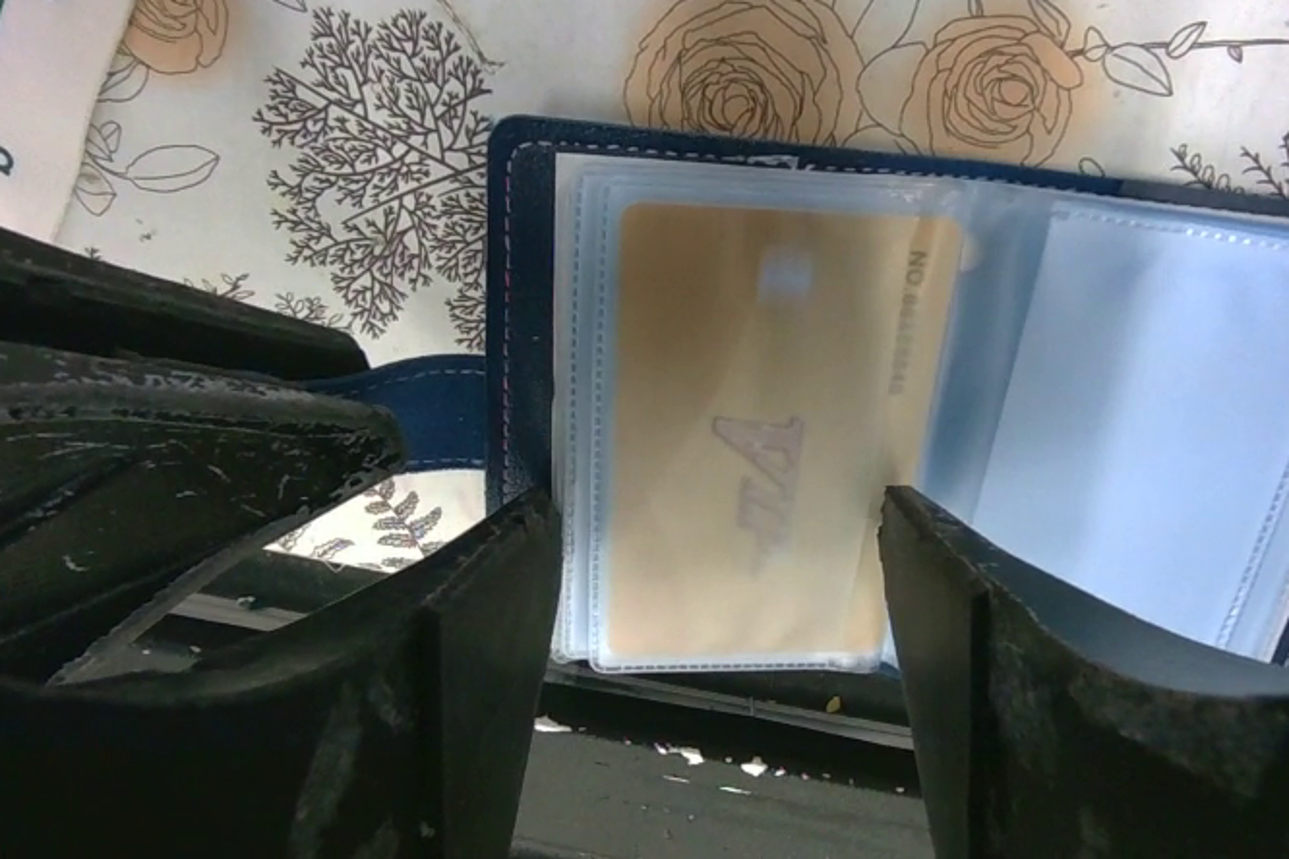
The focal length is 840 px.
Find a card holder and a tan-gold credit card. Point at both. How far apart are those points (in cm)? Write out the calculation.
Card holder: pixel (1166, 341), depth ≈ 13.5 cm
Tan-gold credit card: pixel (777, 341), depth ≈ 13.5 cm
Offset across the image ≈ 6.3 cm
Depth offset = 13.5 − 13.5 = 0.0 cm
Total distance = √(offset across the image² + depth offset²) = √(6.3² + 0.0²) = 6.3 cm
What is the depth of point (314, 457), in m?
0.112
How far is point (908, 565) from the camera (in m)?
0.124
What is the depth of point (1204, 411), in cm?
13.9
